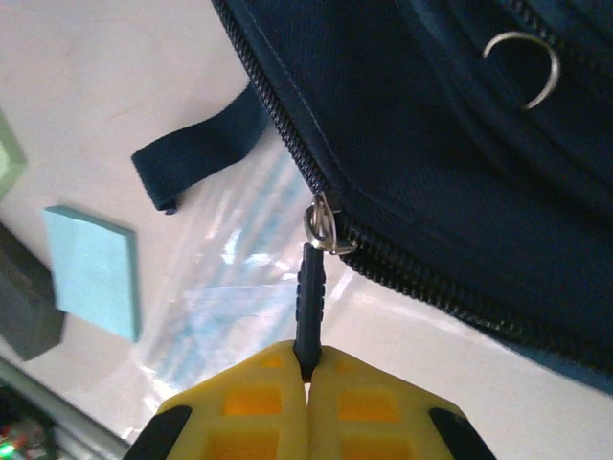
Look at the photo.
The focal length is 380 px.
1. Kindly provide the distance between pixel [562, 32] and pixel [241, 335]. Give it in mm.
182 mm
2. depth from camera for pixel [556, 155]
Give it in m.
0.108 m
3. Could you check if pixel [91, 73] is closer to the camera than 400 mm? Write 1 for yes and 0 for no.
1
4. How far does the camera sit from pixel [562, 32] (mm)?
102 mm
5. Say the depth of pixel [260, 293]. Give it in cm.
18.8 cm
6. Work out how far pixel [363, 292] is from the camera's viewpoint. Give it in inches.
6.3 in
